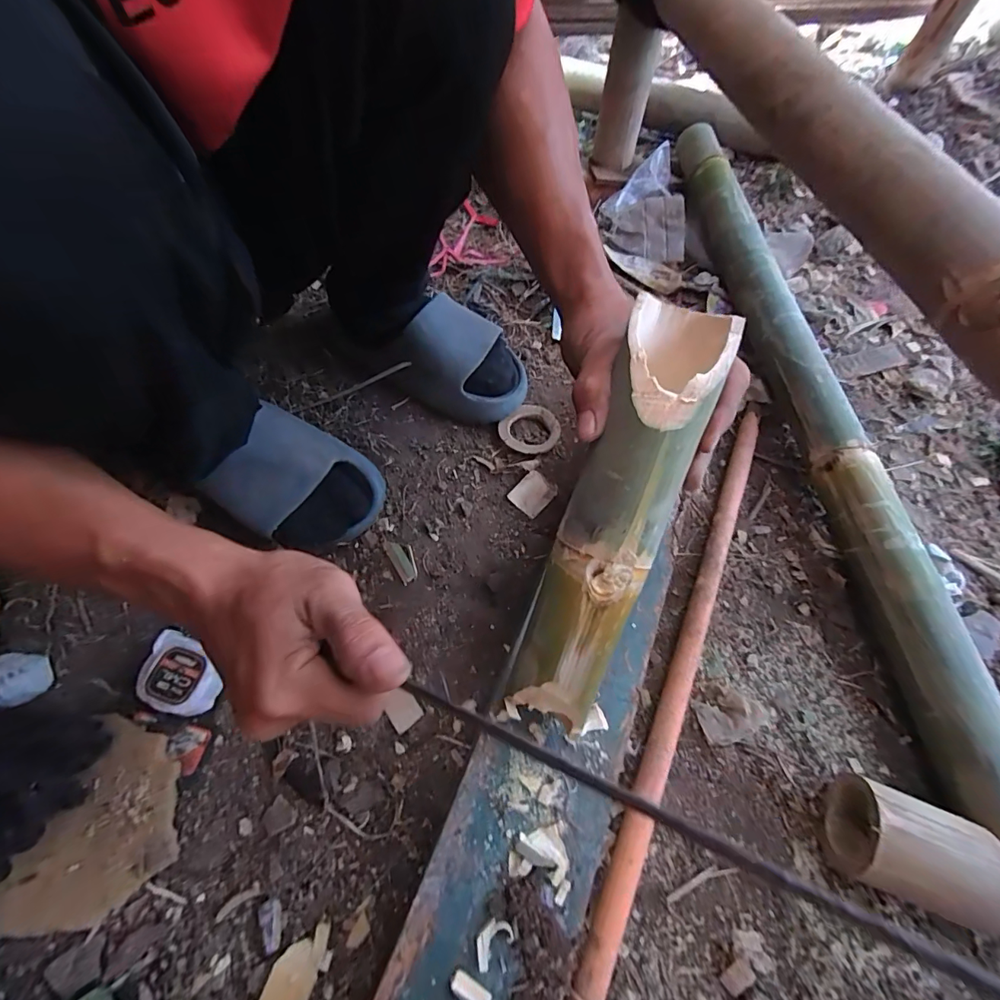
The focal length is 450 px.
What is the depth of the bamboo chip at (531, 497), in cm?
49.8
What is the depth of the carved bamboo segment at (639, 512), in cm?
27.9
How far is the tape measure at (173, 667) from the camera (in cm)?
39.6
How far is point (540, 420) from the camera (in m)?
0.52
